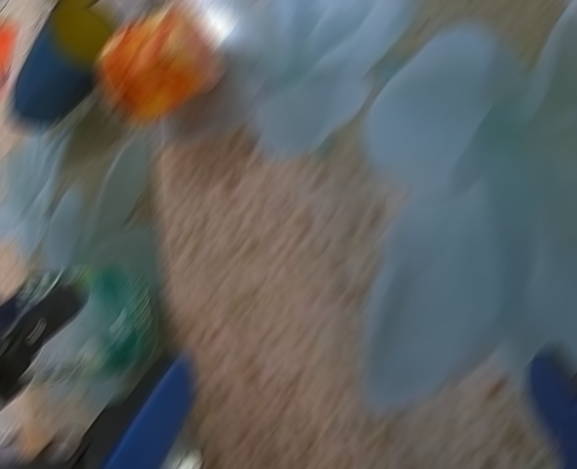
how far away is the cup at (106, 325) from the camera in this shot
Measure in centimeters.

23.3 cm from the camera.

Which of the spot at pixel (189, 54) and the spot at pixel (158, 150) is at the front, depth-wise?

The closer one is the spot at pixel (189, 54).

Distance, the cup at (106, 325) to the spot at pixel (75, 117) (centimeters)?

The distance is about 21.0 cm.

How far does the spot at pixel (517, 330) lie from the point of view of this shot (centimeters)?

Close to 16.4 cm.

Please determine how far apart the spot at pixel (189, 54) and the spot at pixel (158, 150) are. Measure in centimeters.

Best guess: 8.3 cm.

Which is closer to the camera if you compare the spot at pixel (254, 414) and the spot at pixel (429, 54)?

The spot at pixel (429, 54) is closer to the camera.

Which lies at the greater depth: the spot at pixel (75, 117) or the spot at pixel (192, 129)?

Looks like the spot at pixel (75, 117).

